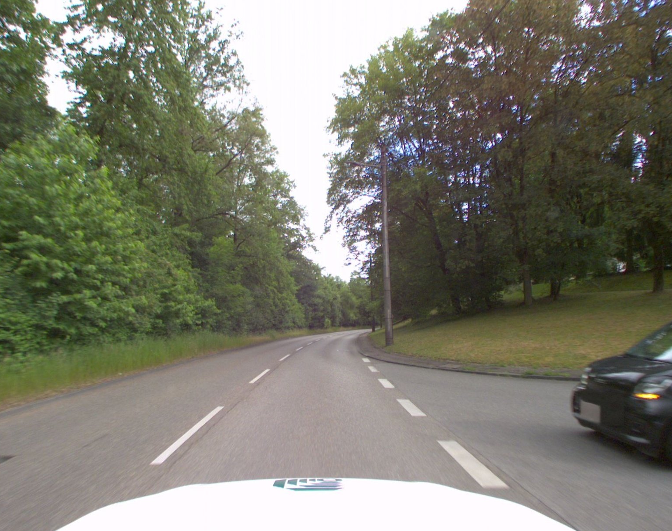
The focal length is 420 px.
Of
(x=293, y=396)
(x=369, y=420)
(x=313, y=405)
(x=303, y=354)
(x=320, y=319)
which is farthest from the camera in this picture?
(x=320, y=319)

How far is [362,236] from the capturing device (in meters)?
27.2

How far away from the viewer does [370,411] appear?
7011 mm

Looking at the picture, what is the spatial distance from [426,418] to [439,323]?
2307cm

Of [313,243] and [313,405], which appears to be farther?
[313,243]

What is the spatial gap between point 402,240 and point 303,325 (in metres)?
32.1

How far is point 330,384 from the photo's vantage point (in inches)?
400

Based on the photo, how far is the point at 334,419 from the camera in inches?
251

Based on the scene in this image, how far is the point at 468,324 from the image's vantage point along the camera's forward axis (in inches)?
903

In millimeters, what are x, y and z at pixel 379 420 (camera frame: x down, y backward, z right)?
(2353, -6378, 689)

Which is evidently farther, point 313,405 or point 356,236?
point 356,236

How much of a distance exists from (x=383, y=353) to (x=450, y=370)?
6008 mm

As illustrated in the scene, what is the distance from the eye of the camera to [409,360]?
1537cm

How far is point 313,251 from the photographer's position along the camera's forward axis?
6531cm

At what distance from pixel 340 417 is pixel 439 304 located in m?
22.2

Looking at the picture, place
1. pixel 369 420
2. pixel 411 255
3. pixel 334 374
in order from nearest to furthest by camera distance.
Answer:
pixel 369 420 < pixel 334 374 < pixel 411 255

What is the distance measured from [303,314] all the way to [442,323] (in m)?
33.4

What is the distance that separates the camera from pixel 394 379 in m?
11.1

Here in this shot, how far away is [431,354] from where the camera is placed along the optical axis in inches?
615

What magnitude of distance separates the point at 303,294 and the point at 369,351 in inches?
1879

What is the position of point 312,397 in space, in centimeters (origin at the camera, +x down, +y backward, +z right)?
(262, -828, -47)

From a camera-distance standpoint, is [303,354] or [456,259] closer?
[303,354]

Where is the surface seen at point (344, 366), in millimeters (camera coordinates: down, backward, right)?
(3377, -14088, 304)
